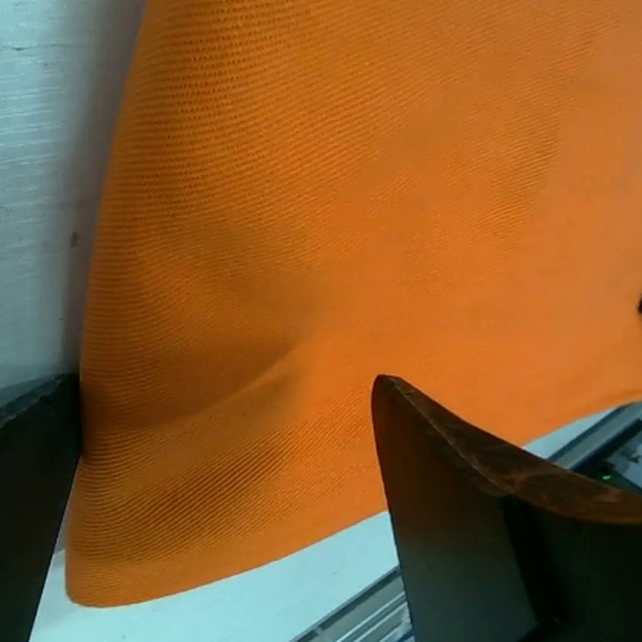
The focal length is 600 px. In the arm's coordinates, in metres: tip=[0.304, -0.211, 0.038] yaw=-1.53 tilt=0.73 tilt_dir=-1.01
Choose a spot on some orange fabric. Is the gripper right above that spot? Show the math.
Orange fabric: at (426, 166)
Spot straight below the gripper: (216, 382)
Offset right in the picture ≈ 0.067 m
Offset up in the picture ≈ 0.043 m
Picture right, in the arm's axes = (cos(yaw), sin(yaw)) = (cos(-1.53), sin(-1.53)) = (0.041, -0.999)
Picture up, in the arm's axes = (-sin(yaw), cos(yaw)) = (0.999, 0.041)
Move = offset right × picture right + offset up × picture up = 0.067 × (0.041, -0.999) + 0.043 × (0.999, 0.041) = (0.046, -0.065) m
Goal = tip + move = (0.304, -0.211) + (0.046, -0.065) = (0.350, -0.276) m
Distance to move = √(0.046² + (-0.065)²) = 0.080 m
Lined up (within 0.02 m)? 0.080 ≥ 0.02, so no
